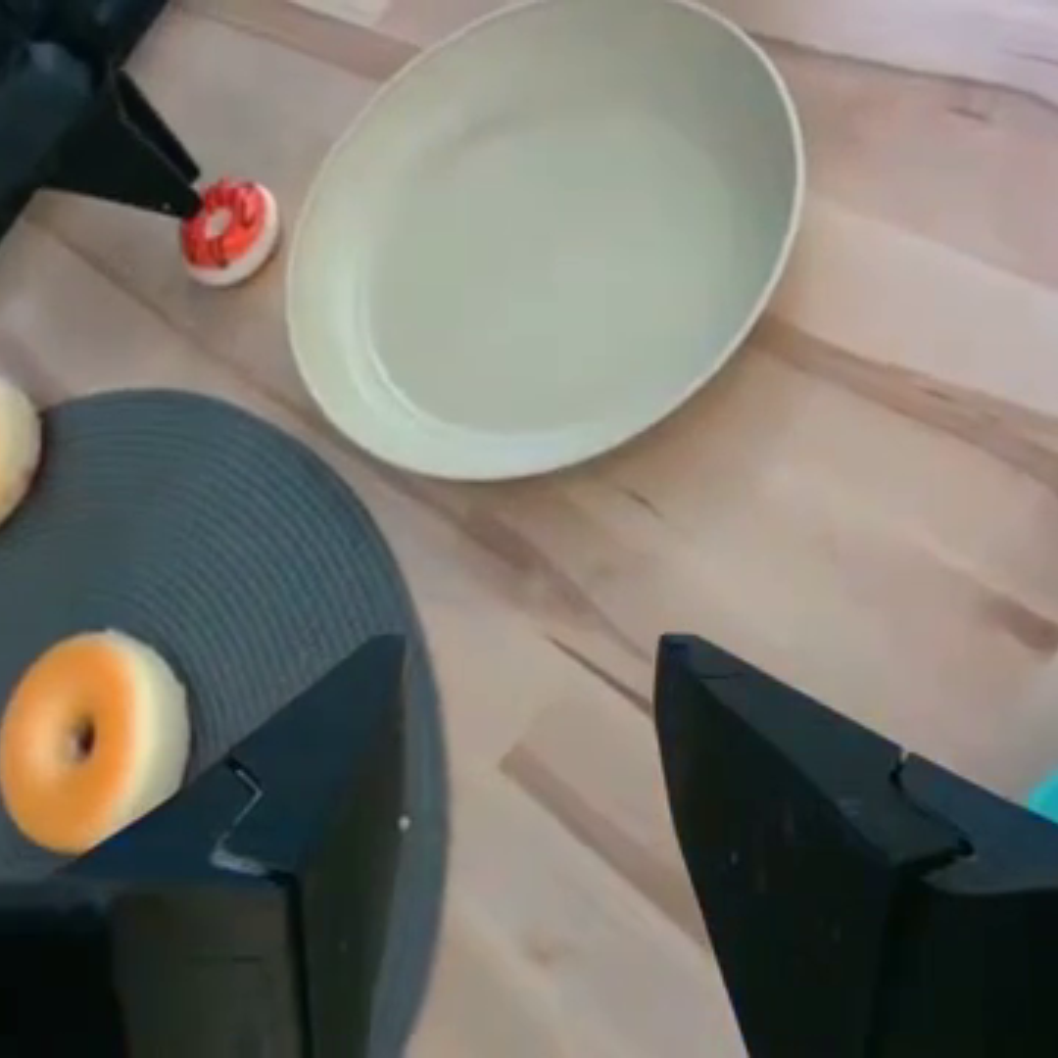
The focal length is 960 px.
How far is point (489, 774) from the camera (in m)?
0.31
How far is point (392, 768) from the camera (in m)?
0.09
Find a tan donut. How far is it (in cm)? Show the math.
Position in the image: (95, 724)
Edges: (3, 794), (177, 678)
Size in pixels = √((177 − 3)² + (794 − 678)²) = 209 px
True size ≈ 7.7 cm
Depth = focal length × true size ÷ size in pixels = 960 × 7.7 ÷ 209 = 35.4 cm
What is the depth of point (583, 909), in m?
0.29
